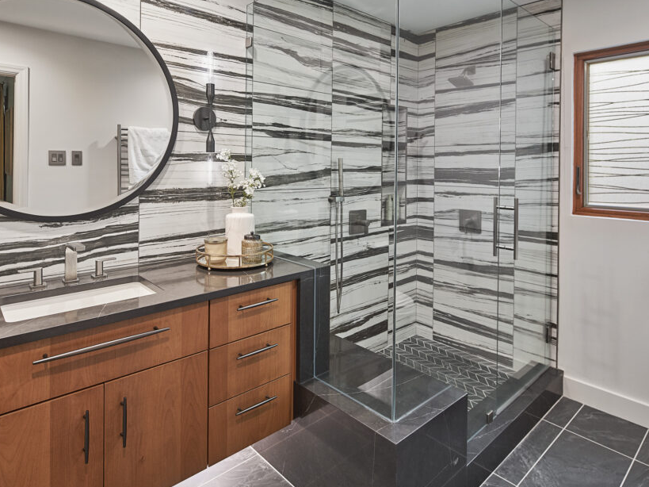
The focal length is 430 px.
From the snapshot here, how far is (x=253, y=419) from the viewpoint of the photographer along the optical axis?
188 centimetres

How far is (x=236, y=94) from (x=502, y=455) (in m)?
2.35

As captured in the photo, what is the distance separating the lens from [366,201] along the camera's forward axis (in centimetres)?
176

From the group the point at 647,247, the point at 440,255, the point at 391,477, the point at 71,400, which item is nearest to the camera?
the point at 71,400

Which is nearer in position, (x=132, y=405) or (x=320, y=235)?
(x=132, y=405)

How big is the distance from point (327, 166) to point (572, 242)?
70.2 inches

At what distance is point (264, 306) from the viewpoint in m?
1.87

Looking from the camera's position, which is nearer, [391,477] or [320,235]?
[391,477]

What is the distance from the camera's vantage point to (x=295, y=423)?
202cm

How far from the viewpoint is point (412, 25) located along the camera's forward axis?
5.30 feet

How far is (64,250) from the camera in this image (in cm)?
180

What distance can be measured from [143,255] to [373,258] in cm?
113

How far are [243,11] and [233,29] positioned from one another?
0.45 feet

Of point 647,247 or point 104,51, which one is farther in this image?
point 647,247

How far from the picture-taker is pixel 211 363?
66.9 inches

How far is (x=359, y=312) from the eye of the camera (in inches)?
74.3

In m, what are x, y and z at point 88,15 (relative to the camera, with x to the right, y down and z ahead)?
(-1.01, -0.98, 1.77)

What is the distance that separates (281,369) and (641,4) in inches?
107

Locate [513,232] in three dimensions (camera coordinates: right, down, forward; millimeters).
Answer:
(1011, -56, 2385)

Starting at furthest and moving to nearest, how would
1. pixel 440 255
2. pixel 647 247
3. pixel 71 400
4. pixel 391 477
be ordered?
1. pixel 647 247
2. pixel 440 255
3. pixel 391 477
4. pixel 71 400

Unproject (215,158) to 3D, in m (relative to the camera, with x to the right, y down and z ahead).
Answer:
(-0.60, -0.46, 2.29)

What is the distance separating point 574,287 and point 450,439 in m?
1.54

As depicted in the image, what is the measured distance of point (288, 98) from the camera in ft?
6.97
